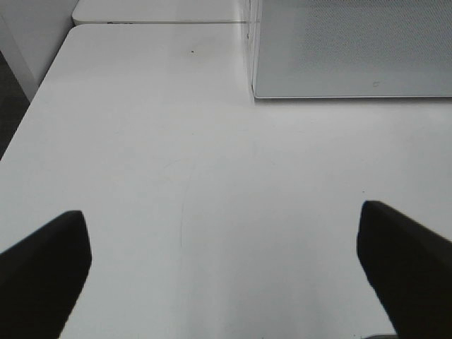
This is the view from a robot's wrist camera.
Horizontal and vertical move so the jaws point at the microwave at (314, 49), in centimetres? Round it. Return JSON. Count right and down as positive. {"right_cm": 12, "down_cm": -4}
Range to the microwave, in centimetres? Round it. Return JSON. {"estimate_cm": 47}
